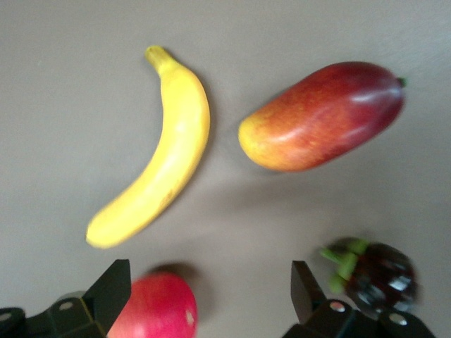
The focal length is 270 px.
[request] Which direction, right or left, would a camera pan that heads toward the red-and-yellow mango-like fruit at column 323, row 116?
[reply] Right.
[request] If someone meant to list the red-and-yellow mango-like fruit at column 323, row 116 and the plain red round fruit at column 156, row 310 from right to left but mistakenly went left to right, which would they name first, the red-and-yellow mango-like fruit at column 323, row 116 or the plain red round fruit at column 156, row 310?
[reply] The plain red round fruit.
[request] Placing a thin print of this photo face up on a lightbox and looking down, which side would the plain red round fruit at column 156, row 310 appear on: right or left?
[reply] Left.
